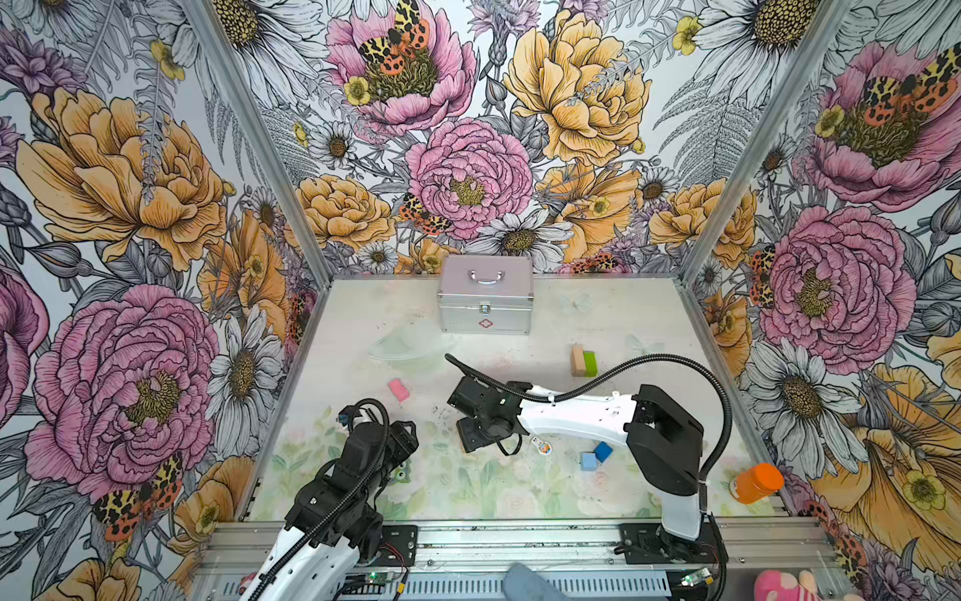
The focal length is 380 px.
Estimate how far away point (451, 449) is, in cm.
87.3
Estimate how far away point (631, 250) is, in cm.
121.2
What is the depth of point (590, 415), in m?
0.529
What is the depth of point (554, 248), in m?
1.199
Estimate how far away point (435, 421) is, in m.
0.921
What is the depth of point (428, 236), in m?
1.156
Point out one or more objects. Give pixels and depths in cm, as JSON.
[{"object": "clear glass bowl", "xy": [415, 351], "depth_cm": 106.7}, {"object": "small orange white toy", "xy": [544, 447], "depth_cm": 86.7}]
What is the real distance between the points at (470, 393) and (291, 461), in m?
0.494
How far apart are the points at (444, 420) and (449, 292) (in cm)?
32.0
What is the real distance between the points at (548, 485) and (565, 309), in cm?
51.4
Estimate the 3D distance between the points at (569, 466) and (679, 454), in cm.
41.1
